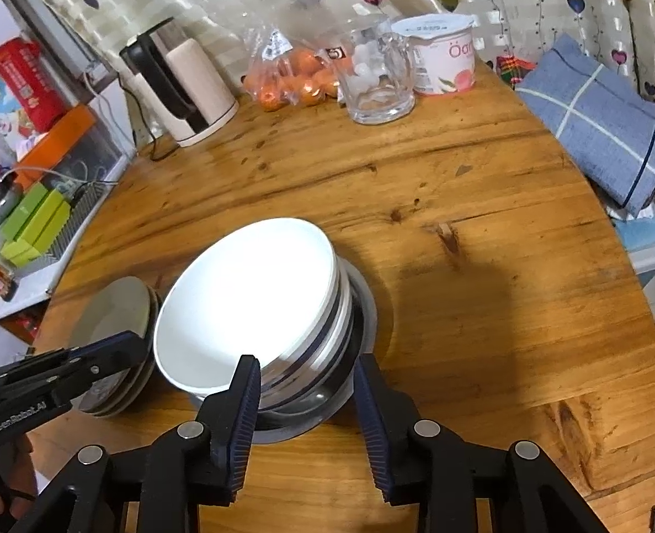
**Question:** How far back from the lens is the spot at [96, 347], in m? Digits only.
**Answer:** 0.174

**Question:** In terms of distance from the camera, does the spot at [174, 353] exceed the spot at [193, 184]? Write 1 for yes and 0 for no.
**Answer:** 0

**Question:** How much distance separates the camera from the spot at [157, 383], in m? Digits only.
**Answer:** 0.257

